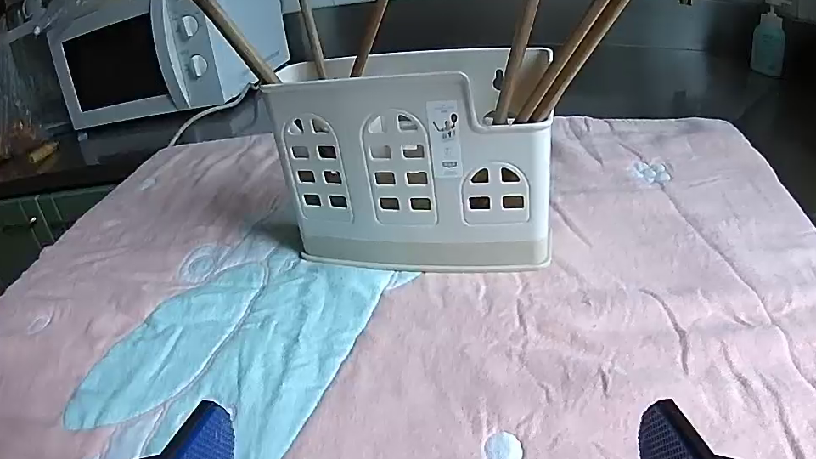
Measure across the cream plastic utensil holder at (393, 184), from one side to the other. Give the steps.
True span ≈ 15.7 cm
Edges: (404, 52), (412, 268)
Span in pixels = sqrt((412 - 404)^2 + (268 - 52)^2) = 216 px
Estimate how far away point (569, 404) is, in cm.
26.6
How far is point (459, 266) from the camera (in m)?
0.372
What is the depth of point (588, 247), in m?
0.380
